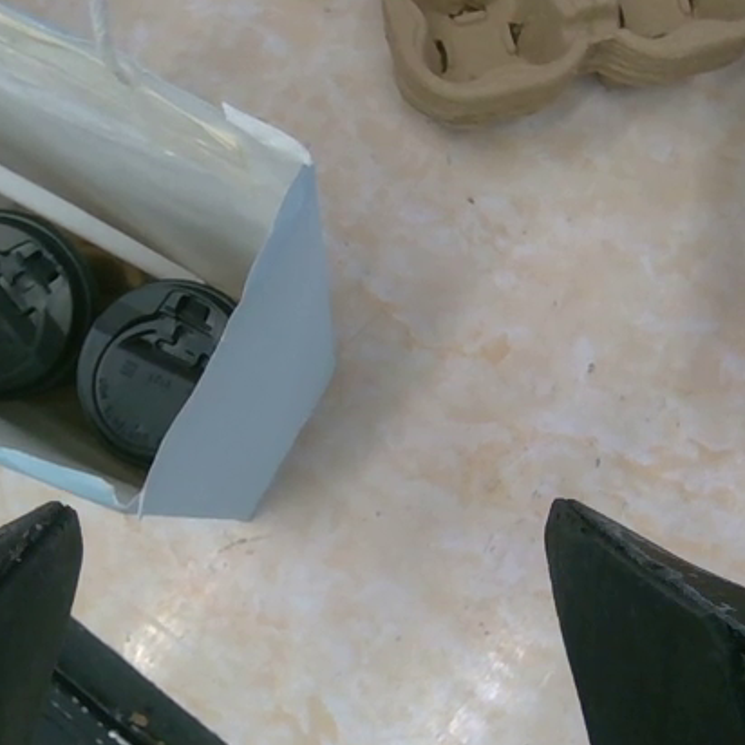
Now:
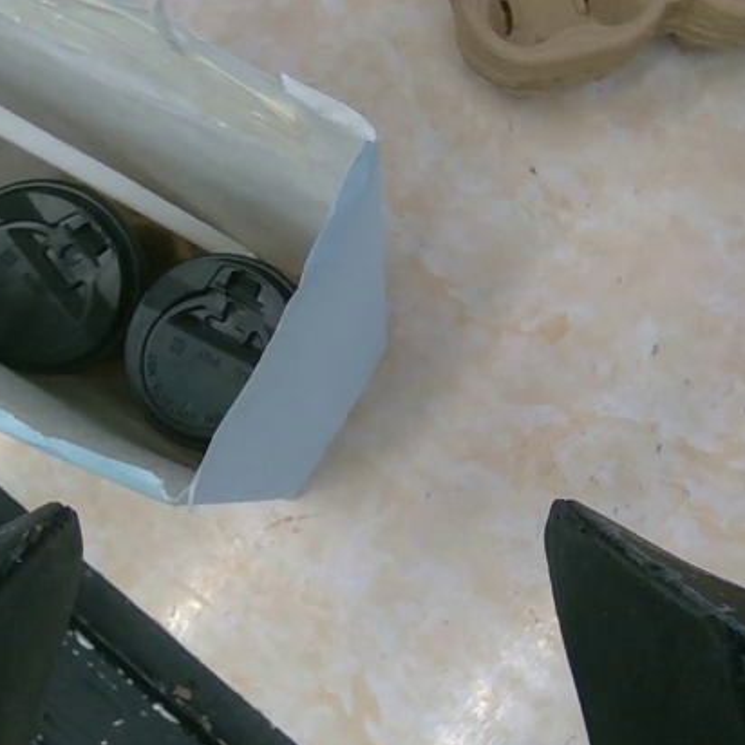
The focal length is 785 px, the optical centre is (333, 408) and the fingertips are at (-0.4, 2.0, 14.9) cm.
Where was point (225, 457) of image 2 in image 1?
[172, 469]
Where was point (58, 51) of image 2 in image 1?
[10, 85]
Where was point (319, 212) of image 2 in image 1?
[259, 235]
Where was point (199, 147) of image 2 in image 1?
[147, 176]
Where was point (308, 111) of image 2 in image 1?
[247, 137]
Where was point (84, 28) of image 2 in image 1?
[34, 62]
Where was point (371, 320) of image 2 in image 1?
[317, 342]
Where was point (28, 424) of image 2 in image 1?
out of view
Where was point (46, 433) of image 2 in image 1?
out of view
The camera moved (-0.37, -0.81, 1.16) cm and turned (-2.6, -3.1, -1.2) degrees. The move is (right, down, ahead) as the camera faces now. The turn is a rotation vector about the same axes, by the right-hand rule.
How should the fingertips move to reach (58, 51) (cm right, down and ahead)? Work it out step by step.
Match in image 1: (10, 85)
Lens distortion: small
Corrected for the turn = (10, 85) rotated by (2.6, 3.1, 1.2) degrees = (60, 43)
Shift in y = 43 - 51 = -8 px, too small to triangulate
Depth ~ 27.5 cm
Right of the camera = (x - centre x) * depth / focal length = (58 - 333) * 27.5 / 785 = -9.6 cm
Down from the camera = (y - centre y) * depth / focal length = (51 - 408) * 27.5 / 785 = -12.5 cm
From the fingertips = (right, down, depth) - fingertips = (-9.6, -12.5, 27.5) - (-0.4, 2.0, 14.9) = (-9.2, -14.5, 12.6) cm
Would closing now pinch that exact spot? no
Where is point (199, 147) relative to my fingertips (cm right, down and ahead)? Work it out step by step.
Match in image 1: (147, 176)
Lens distortion: small
Corrected for the turn = (147, 176) rotated by (2.6, 3.1, 1.2) degrees = (194, 136)
Shift in y = 136 - 147 = -11 px
Pixels from centre = 136 - 408 = -272 px
Depth = (focal length * move down - pixels from centre * move ahead) / shift = (785 * (-0.81) - (-272) * 1.16) / (-11) = (-635.85 - (-315.52)) / (-11) = -320.33 / (-11) = 29.1 cm
Right of the camera = (x - centre x) * depth / focal length = (199 - 333) * 29.1 / 785 = -5.0 cm
Down from the camera = (y - centre y) * depth / focal length = (147 - 408) * 29.1 / 785 = -9.7 cm
From the fingertips = (right, down, depth) - fingertips = (-5.0, -9.7, 29.1) - (-0.4, 2.0, 14.9) = (-4.6, -11.7, 14.2) cm
Would closing now pinch that exact spot? no
